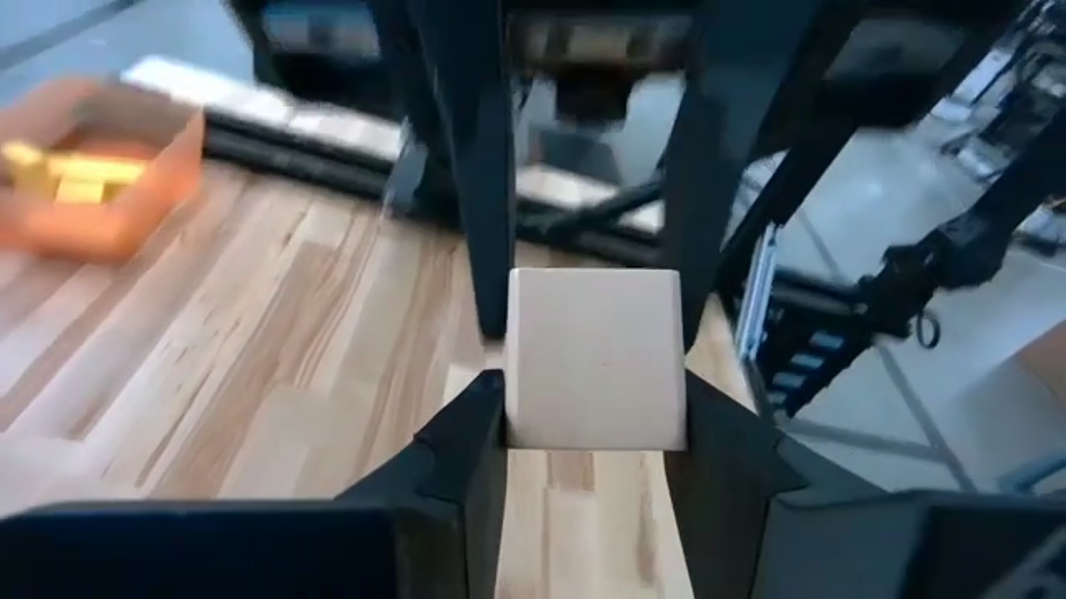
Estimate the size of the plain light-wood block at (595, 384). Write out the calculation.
Physical span ≈ 3.0 cm
Opposite edges: (595, 270), (595, 448)
Span in the image = 448 − 270 = 178 px
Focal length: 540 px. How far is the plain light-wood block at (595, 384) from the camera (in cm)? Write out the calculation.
Depth = focal length × physical span / span in the image = 540 × 3.0 / 178 = 9.1 cm
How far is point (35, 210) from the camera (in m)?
0.41
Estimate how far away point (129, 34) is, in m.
2.52
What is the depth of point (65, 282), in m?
0.42
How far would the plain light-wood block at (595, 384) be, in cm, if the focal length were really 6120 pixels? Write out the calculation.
Depth = focal length × physical span / span in the image = 6120 × 3.0 / 178 = 103.1 cm
